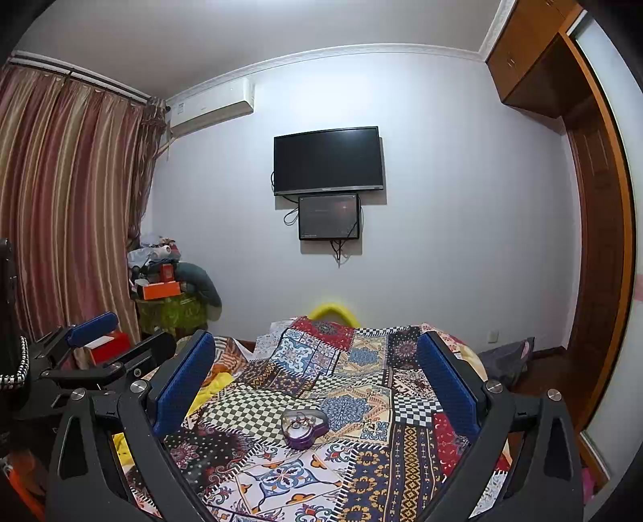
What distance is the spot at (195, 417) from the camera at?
48 centimetres

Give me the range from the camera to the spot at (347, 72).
147 centimetres

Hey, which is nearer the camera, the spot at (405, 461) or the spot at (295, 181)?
the spot at (405, 461)

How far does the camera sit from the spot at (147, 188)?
191 centimetres

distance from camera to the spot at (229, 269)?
186 centimetres

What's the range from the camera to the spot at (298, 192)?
160 centimetres

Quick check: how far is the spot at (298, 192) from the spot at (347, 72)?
106 centimetres

